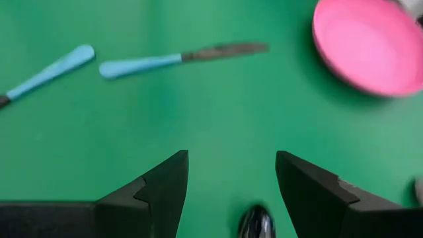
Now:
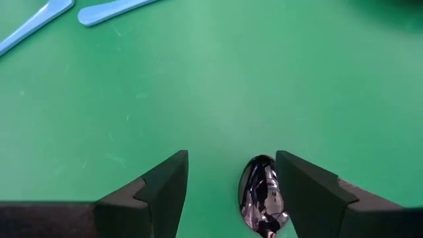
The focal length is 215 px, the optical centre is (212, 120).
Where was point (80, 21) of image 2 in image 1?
[101, 73]
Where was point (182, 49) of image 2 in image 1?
[192, 108]
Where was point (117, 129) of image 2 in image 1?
[133, 175]
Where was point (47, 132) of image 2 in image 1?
[64, 175]
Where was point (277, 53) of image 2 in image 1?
[266, 119]
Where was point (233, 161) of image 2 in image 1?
[232, 206]
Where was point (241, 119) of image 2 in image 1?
[238, 171]
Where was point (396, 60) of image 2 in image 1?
[345, 131]
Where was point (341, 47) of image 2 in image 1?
[310, 118]
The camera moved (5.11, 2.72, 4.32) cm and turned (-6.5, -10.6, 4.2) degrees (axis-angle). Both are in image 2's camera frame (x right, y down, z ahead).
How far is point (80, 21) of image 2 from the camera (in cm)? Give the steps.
Same point in image 1: (101, 73)
Lens distortion: small
Corrected for the turn = (101, 73) rotated by (6.5, 10.6, -4.2) degrees = (141, 58)
Parallax in x = 141 − 80 = 61 px
Pixels from centre = 141 − 212 = -71 px
Depth = (focal length × move right − pixels from centre × move ahead) ÷ parallax = (215 × 5.11 − (-71) × 4.32) ÷ 61 = (1098.65 − (-306.72)) ÷ 61 = 1405.37 ÷ 61 = 23.0 cm
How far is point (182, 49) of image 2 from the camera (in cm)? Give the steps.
Same point in image 1: (192, 108)
Lens distortion: small
Corrected for the turn = (192, 108) rotated by (6.5, 10.6, -4.2) degrees = (230, 83)
Parallax in x = 230 − 182 = 48 px
Pixels from centre = 230 − 212 = 18 px
Depth = (focal length × move right − pixels from centre × move ahead) ÷ parallax = (215 × 5.11 − 18 × 4.32) ÷ 48 = (1098.65 − 77.76) ÷ 48 = 1020.89 ÷ 48 = 21.3 cm
